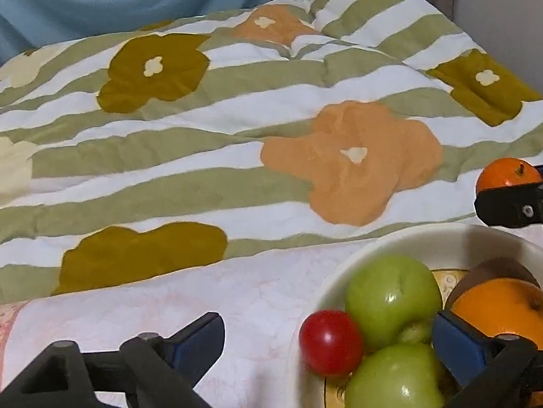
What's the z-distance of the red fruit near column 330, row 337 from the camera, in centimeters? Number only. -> 17.7
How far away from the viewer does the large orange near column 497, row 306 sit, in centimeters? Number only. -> 15.4
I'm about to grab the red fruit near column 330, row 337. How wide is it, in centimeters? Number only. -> 3.0
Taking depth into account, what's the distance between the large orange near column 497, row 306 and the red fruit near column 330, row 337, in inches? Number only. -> 3.0
